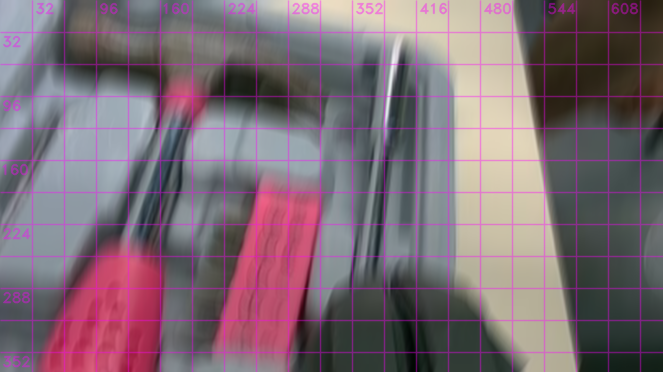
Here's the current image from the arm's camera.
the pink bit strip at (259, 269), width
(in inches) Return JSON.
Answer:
{"answer_in": 0.6}
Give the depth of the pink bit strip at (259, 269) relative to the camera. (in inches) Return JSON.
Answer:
{"answer_in": 5.5}
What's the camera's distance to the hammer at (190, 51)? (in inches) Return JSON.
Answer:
{"answer_in": 6.8}
